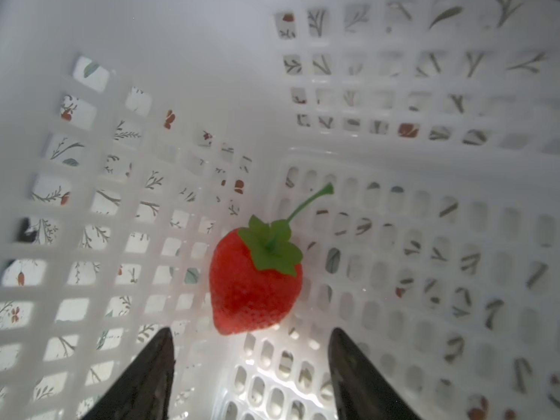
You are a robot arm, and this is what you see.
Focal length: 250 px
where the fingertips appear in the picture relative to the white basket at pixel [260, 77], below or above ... below
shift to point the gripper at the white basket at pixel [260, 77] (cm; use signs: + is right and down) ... (0, -8)
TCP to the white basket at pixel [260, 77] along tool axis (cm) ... 5
